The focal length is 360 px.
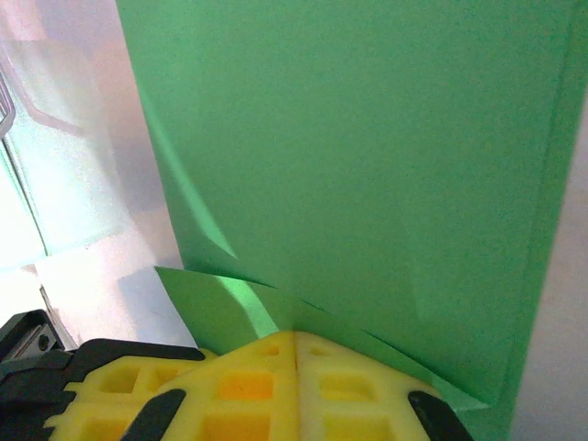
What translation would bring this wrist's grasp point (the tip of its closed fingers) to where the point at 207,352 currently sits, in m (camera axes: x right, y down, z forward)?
(-0.030, 0.011, 0.028)

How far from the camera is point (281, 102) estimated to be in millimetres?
69

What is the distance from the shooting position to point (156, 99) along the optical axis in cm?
10.2

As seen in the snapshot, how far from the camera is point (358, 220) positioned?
66 mm

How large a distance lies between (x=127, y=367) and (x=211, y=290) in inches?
1.33

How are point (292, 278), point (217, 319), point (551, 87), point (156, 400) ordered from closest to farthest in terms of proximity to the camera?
point (551, 87), point (156, 400), point (292, 278), point (217, 319)

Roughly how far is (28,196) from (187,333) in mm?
294

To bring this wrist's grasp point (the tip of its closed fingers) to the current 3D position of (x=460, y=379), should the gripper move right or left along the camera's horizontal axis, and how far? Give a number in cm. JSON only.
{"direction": "right", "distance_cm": 2.8}

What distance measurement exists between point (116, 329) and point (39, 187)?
135 mm

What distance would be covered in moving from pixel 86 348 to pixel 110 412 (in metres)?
0.029

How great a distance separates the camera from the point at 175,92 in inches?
3.72

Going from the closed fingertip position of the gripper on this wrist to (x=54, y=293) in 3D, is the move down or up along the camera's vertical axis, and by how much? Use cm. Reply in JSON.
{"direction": "down", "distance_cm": 6.9}

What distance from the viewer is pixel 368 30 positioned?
0.052 metres

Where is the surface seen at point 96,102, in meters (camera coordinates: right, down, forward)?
(-0.074, -0.045, 0.136)

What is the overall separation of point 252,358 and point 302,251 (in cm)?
2.5

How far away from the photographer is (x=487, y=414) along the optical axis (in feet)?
0.201

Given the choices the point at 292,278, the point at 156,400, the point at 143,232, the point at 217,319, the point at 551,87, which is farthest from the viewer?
the point at 143,232

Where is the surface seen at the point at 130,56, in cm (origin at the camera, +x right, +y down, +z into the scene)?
(-4.7, -4.8, 10.4)

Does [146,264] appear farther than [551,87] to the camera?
Yes

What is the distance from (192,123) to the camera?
93mm

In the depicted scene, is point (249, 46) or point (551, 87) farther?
point (249, 46)

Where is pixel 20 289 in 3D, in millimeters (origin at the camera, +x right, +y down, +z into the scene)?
(-449, 115, 591)

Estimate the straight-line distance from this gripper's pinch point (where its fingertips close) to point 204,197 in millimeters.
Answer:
49

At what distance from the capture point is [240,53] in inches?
2.86

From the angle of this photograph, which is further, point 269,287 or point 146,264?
point 146,264

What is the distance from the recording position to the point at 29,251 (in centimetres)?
37.7

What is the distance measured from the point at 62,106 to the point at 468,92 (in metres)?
0.184
